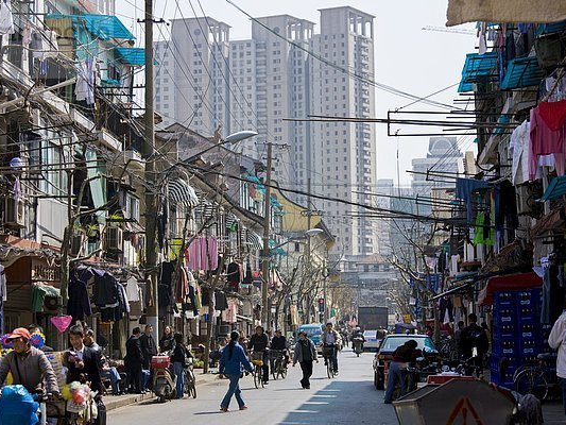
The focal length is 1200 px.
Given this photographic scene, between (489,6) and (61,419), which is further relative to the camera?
(61,419)

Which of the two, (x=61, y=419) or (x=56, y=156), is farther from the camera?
(x=56, y=156)

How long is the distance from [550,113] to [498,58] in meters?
15.4

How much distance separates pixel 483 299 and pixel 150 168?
9.83 meters

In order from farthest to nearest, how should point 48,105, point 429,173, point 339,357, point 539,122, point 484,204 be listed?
point 339,357 > point 484,204 > point 48,105 > point 429,173 > point 539,122

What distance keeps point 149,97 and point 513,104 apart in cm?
1056

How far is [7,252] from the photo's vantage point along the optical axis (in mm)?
28425

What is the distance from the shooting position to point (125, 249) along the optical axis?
47.3 metres

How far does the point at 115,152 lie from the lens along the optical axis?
144 feet

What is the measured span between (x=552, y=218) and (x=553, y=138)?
1.67m

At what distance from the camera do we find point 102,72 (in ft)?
153

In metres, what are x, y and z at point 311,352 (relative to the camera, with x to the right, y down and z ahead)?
(0.85, 4.14, 35.54)

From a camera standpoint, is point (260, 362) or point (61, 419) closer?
point (61, 419)

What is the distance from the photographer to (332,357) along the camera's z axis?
43.2m

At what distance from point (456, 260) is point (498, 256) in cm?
2290

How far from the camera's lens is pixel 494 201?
1395 inches

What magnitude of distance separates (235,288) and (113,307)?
28.7 m

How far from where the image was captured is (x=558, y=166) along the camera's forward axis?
23003 millimetres

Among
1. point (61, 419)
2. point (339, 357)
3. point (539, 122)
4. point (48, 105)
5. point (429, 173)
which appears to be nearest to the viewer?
point (61, 419)

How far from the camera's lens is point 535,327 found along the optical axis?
2668cm

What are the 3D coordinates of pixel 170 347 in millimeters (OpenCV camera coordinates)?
(-3299, 3968, 35127)

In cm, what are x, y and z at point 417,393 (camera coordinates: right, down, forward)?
(138, 186, 1232)

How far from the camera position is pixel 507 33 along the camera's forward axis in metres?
34.1
